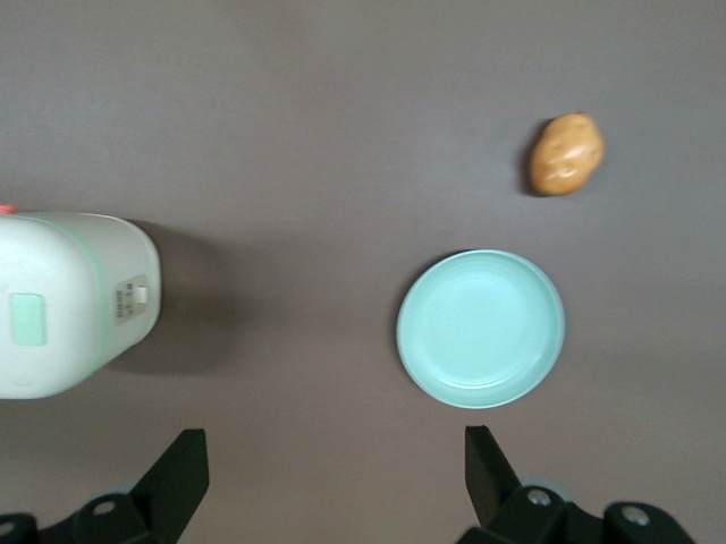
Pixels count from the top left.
the green button at 26,306 lateral position vs fingertips (millimeters; positive means left): 272
the plate at 480,333 lateral side vs the fingertips: right
the plate at 480,333 along-axis offset from fingertips (millimeters): 382
distance camera to the green button at 26,306 (millimeters): 356
